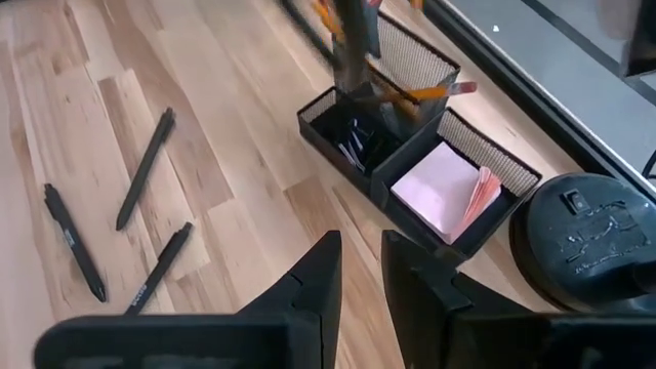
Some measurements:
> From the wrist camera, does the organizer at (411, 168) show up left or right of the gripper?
right
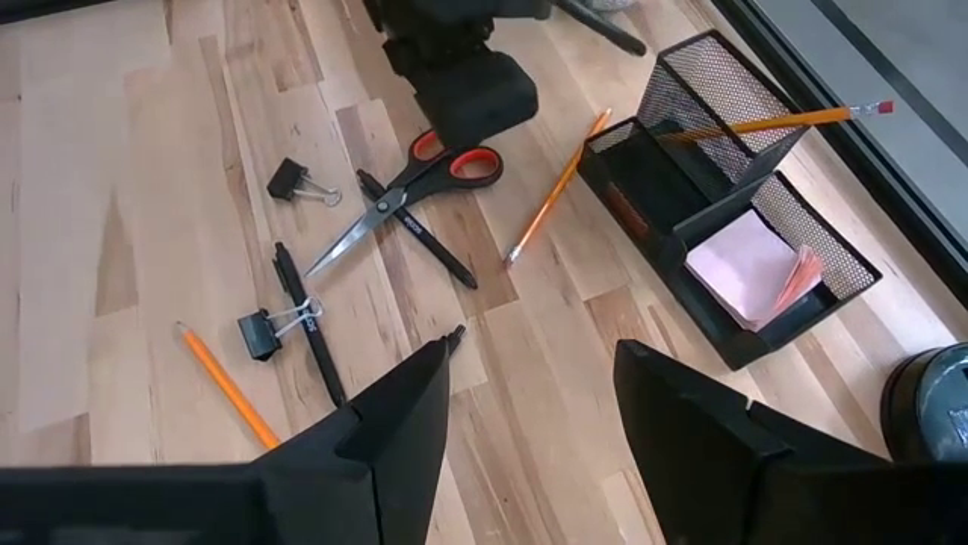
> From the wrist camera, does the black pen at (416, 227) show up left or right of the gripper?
left
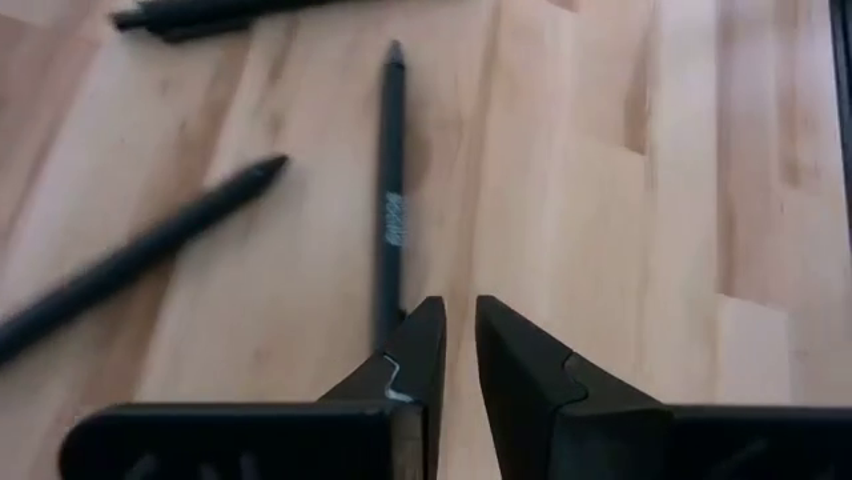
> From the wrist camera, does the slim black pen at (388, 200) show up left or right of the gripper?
left
